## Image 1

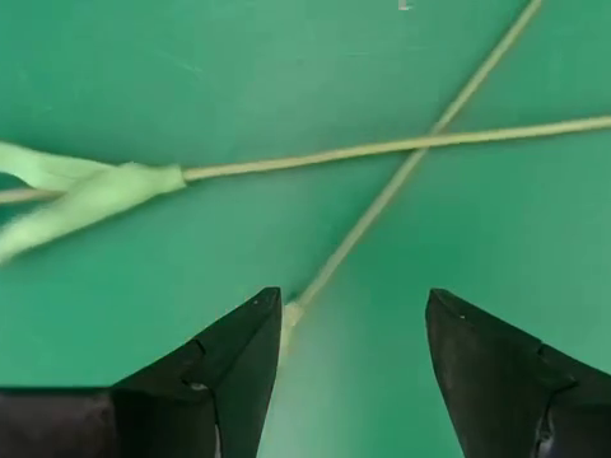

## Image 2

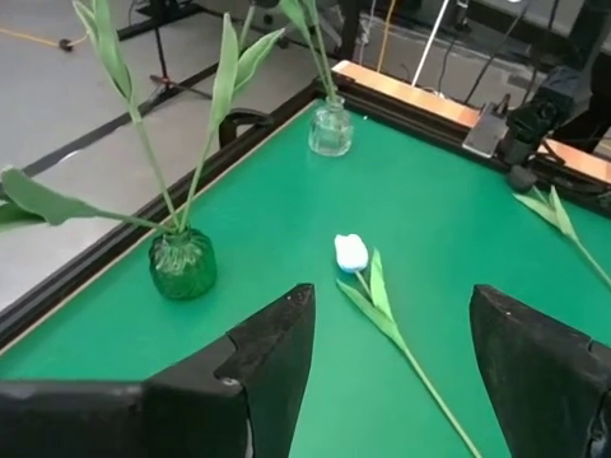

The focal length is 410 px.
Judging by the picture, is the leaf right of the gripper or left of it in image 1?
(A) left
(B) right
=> A
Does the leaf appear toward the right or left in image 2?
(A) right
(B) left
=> B
